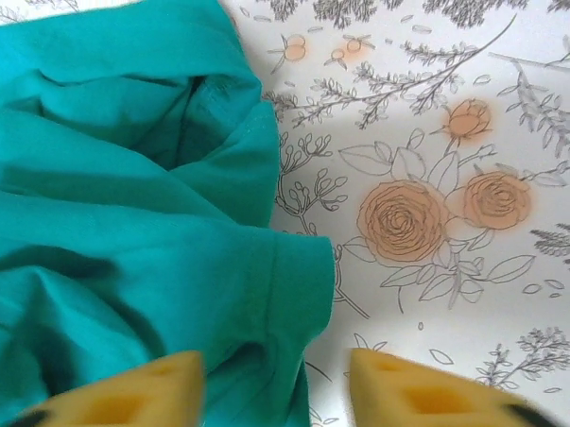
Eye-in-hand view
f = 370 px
The hemmed sleeve at [291, 283] sideways from the fingers: how far? Answer in a sentence.
To be in line with the hemmed sleeve at [291, 283], the fingertips should slide 0.6 cm to the right.
What advance is still needed to bring the fingertips level with the hemmed sleeve at [291, 283]? Answer in a sentence.
The forward distance from the fingertips along the approach axis to the hemmed sleeve at [291, 283] is 2.7 cm.
Give the vertical distance between the gripper's pointing direction and the hemmed sleeve at [291, 283] in the hand-mounted camera view. Answer in a sentence.
In the gripper's frame, the hemmed sleeve at [291, 283] sits relative to its pointing line, up or down, at 0.7 cm up.
